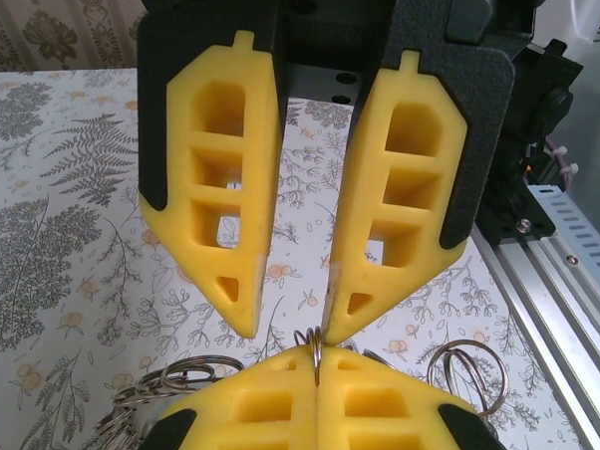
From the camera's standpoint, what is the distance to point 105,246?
350 mm

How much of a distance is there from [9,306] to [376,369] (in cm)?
34.1

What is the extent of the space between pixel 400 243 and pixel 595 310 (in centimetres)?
33.2

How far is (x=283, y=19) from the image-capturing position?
84 mm

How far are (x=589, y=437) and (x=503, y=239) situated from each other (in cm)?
16.6

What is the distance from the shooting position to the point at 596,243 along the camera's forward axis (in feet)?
1.214

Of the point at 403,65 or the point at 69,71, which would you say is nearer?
the point at 403,65

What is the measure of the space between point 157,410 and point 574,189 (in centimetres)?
45.8

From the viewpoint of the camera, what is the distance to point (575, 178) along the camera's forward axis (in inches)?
16.91

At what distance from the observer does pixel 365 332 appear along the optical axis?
304 mm

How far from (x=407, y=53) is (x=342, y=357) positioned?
6.3 cm

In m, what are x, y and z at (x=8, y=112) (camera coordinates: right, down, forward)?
(-0.353, -0.137, 0.473)

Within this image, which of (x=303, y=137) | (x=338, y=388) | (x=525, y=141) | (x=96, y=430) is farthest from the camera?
(x=303, y=137)

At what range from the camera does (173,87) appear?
7.6cm

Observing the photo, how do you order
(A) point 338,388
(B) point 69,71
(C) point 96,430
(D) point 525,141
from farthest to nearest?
(B) point 69,71 > (D) point 525,141 > (C) point 96,430 > (A) point 338,388

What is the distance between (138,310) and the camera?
31.1 centimetres

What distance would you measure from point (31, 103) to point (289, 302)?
0.426 m

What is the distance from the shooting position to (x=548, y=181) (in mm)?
428

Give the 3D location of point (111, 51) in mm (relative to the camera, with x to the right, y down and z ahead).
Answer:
(-282, -259, 579)

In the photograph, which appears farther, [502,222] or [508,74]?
[502,222]

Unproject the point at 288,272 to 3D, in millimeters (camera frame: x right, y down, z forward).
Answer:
(-10, 41, 338)

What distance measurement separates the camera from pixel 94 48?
1.881ft

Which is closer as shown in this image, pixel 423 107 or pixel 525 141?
pixel 423 107
